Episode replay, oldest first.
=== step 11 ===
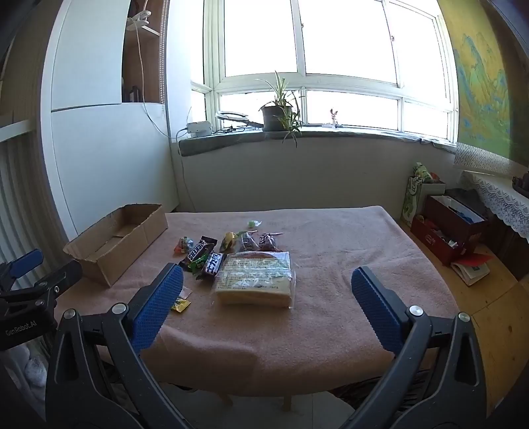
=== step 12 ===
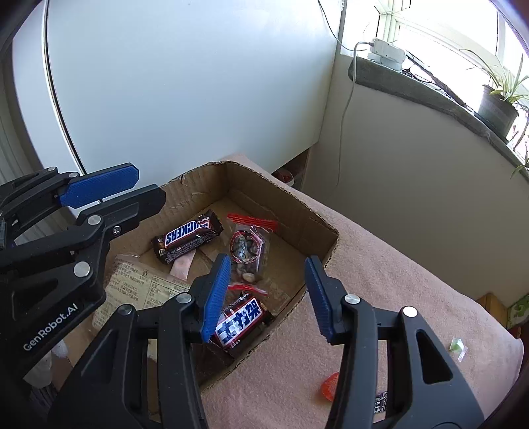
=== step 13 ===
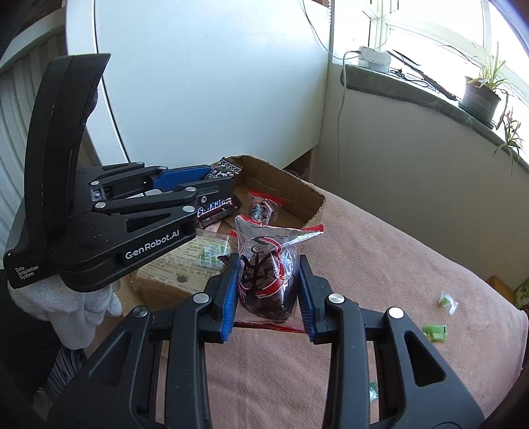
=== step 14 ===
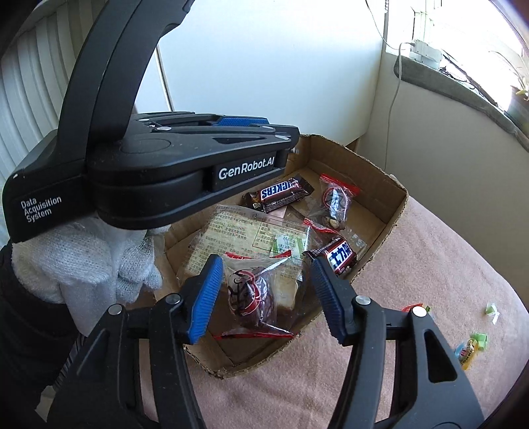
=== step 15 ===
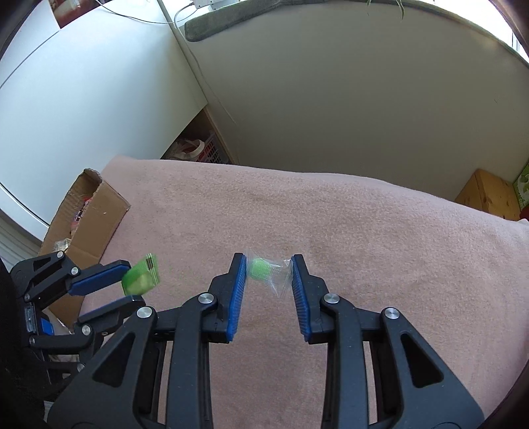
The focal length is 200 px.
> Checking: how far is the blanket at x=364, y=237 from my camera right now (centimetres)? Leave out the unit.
15.9
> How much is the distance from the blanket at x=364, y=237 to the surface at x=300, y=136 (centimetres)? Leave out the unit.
51.5
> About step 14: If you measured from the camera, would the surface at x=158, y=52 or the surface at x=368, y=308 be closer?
surface at x=368, y=308
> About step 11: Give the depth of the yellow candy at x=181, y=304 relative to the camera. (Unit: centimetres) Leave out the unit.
25.6
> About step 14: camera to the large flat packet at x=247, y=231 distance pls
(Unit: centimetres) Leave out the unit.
18.3
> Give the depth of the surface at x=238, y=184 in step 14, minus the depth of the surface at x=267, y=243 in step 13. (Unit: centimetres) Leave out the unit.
-3.4
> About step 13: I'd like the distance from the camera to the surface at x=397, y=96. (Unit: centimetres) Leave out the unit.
43.0
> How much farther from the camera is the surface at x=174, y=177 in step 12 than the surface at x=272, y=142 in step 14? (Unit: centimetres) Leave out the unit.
20.4
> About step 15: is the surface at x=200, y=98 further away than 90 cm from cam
No.
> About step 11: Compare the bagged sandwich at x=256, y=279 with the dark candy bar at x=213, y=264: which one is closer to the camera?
bagged sandwich
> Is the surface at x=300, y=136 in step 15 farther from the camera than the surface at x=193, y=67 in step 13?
Yes.
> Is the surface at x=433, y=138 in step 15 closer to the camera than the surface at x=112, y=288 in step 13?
No.
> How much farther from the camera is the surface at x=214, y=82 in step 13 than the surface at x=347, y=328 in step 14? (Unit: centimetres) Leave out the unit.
23.1
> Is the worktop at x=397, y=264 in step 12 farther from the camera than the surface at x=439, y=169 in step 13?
No.
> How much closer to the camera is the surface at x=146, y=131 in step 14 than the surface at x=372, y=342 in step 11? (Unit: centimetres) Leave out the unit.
10.9
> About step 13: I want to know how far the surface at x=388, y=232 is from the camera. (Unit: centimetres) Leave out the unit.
27.4
